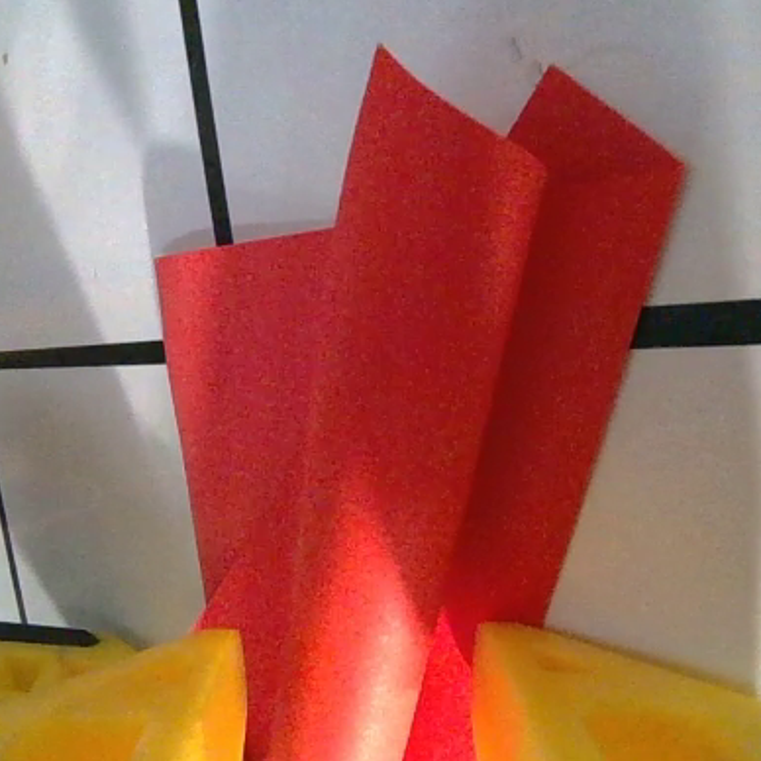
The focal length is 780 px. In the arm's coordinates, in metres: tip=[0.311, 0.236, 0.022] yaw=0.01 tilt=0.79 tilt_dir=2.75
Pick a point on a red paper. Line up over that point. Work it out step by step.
Red paper: pixel (336, 357)
Where the gripper would land: (355, 666)
Error right in the picture ≈ 0.001 m
Error up in the picture ≈ 0.038 m
Picture right, in the arm's axes = (cos(yaw), sin(yaw)) = (cos(0.01), sin(0.01)) = (1.000, 0.010)
Picture up, in the arm's axes = (-sin(yaw), cos(yaw)) = (-0.010, 1.000)
Move = error right × picture right + error up × picture up = 0.001 × (1.000, 0.010) + 0.038 × (-0.010, 1.000) = (0.001, 0.038) m
New position = tip + move = (0.311, 0.236) + (0.001, 0.038) = (0.312, 0.274) m
Length of the move = √(0.001² + 0.038²) = 0.038 m
Lined up already (within 0.02 m)? 0.038 ≥ 0.02, so no
